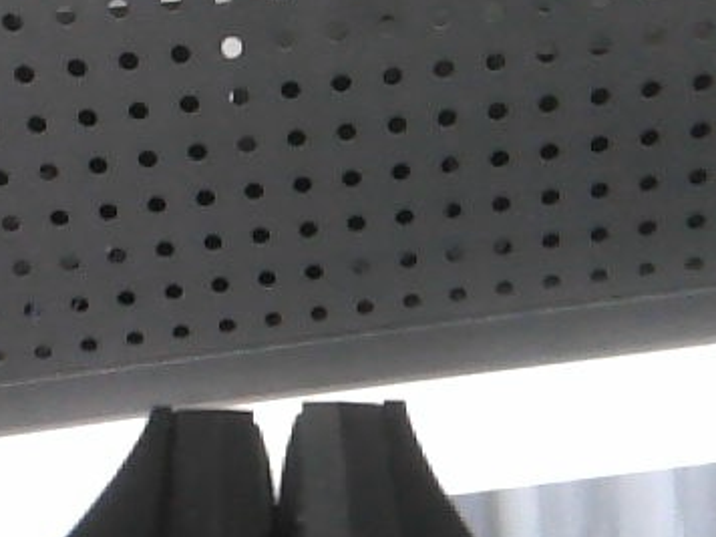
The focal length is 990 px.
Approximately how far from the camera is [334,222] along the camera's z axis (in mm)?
318

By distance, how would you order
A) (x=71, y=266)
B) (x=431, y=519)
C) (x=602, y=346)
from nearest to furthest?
(x=431, y=519) < (x=71, y=266) < (x=602, y=346)

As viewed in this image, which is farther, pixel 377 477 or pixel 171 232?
pixel 171 232

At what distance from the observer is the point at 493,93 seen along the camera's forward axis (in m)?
0.306

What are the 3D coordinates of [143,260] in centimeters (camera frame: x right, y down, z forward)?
(-6.9, -0.3, 31.7)

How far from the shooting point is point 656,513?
4.128 feet

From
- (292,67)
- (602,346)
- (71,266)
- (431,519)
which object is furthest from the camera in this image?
(602,346)

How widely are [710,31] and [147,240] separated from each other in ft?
0.607

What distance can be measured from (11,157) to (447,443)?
0.168 m

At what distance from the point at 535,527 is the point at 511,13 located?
1028 mm

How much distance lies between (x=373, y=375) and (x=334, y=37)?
118 millimetres

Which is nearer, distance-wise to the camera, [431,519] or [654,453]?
[431,519]

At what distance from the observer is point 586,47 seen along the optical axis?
0.304m

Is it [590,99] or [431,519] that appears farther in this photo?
[590,99]

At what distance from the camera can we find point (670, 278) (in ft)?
1.120

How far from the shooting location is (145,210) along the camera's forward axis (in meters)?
0.310

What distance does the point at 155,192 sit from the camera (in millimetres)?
307

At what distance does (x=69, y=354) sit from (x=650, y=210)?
0.646 ft

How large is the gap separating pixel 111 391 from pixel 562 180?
165 millimetres

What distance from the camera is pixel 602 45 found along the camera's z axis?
30.7 centimetres

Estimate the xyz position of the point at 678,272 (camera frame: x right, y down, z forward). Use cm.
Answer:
(10.6, 0.1, 34.1)

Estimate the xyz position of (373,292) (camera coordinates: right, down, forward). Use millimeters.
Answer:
(5, 8, 331)

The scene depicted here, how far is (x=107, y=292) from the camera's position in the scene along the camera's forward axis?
12.61 inches
